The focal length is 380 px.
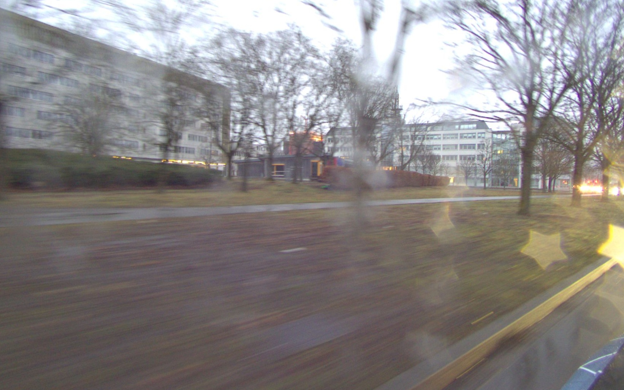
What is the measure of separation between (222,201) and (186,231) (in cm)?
755

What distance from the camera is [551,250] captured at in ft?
25.3

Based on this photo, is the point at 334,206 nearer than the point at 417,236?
No

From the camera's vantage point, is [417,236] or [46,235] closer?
[46,235]

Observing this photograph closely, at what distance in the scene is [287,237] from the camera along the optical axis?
7.75 metres

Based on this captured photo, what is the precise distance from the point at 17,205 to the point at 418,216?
1300 centimetres

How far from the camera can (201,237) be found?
7364 millimetres

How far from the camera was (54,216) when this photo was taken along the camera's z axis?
9271mm

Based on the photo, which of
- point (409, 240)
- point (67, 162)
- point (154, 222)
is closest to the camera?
point (409, 240)

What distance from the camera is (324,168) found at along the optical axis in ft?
99.1

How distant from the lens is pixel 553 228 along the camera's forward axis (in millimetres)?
11069

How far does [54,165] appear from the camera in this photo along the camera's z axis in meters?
20.9

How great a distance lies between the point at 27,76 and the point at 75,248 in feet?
32.3

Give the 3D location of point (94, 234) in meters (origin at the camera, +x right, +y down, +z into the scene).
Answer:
(-4.17, 0.73, 7.04)

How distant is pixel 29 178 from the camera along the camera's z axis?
19.0 m

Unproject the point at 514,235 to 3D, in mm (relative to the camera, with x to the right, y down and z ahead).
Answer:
(4680, 899, 9174)

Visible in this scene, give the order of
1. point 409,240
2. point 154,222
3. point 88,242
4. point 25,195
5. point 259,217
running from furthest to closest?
1. point 25,195
2. point 259,217
3. point 154,222
4. point 409,240
5. point 88,242

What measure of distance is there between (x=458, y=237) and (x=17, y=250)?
8.25 metres

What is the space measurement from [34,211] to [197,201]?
5.66 metres

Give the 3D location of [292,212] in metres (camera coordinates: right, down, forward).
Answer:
(-0.62, 0.53, 12.14)

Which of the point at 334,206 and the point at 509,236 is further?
the point at 334,206

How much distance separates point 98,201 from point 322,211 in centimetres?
834

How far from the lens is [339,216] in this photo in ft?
37.4
